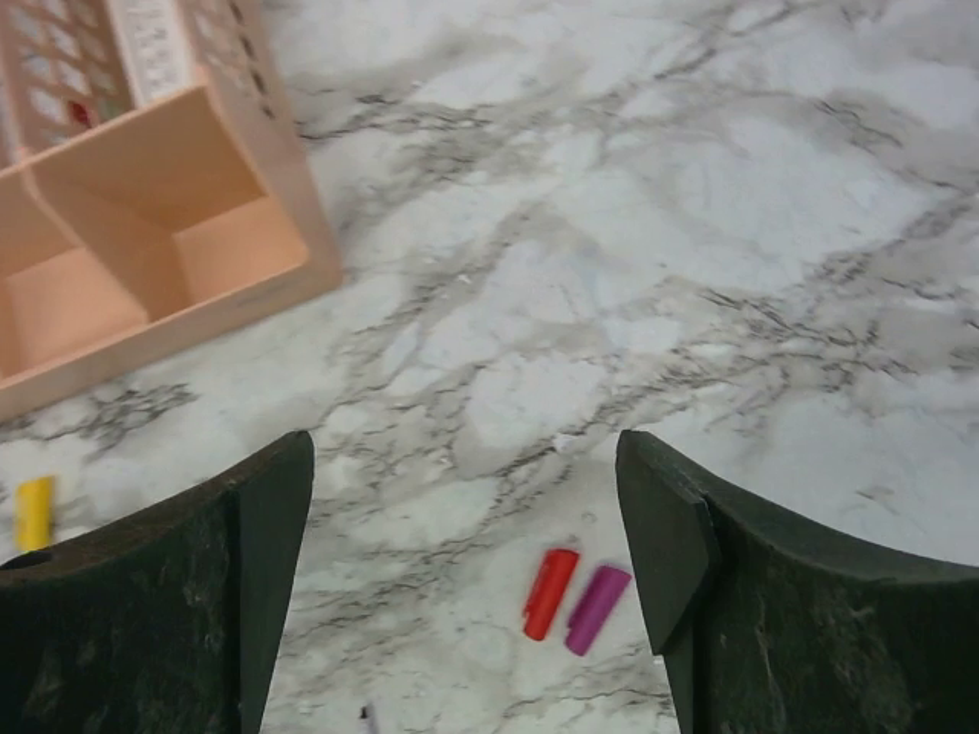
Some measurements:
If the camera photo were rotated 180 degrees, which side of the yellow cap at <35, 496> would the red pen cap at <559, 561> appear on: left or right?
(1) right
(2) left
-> 2
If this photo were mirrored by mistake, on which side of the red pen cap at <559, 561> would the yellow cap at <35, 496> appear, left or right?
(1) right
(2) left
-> 1
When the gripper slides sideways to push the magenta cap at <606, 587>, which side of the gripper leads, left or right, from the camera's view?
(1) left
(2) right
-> 2
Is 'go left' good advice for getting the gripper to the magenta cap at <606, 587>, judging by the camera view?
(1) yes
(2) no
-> 2
